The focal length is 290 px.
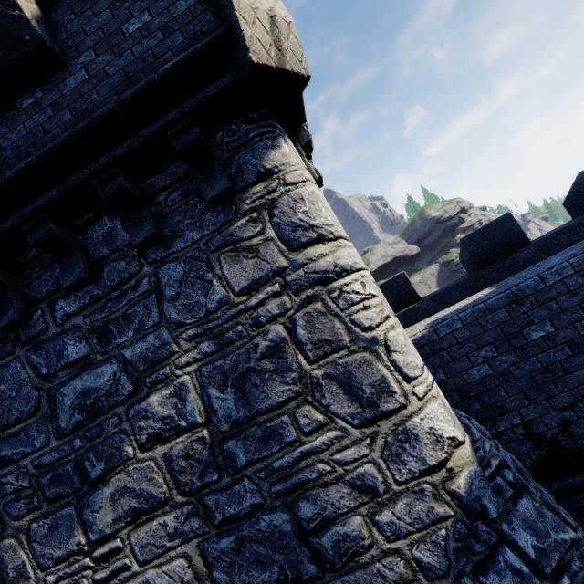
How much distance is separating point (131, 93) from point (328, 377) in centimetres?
362

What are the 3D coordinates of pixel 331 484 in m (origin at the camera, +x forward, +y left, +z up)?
(2.98, -0.41, -1.96)

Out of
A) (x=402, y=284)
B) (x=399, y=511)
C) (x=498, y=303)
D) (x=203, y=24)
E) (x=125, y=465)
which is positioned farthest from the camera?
(x=402, y=284)

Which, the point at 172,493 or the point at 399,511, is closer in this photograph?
the point at 399,511

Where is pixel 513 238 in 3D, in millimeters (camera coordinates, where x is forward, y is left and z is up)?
(7652, -5799, 1399)

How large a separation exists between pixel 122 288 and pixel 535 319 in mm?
5371

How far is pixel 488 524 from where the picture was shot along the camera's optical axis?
2754 mm

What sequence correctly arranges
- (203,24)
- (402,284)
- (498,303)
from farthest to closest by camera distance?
(402,284) > (498,303) > (203,24)

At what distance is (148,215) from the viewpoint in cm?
339

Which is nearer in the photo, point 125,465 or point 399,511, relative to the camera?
point 399,511

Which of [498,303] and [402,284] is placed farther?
[402,284]

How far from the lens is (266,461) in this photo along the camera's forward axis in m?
3.10

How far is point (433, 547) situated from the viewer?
2803mm

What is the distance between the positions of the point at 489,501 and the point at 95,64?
6.11 meters

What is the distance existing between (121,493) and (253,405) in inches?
72.4

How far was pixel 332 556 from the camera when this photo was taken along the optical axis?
2.93 meters

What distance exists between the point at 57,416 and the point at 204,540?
2.25 meters

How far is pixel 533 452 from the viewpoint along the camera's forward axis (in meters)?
3.98

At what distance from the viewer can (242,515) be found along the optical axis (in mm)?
3090

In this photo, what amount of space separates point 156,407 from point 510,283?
16.7 feet

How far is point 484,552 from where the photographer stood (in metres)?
2.70

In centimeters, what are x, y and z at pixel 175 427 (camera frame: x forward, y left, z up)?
(327, 130, -152)

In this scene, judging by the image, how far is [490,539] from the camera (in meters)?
2.69
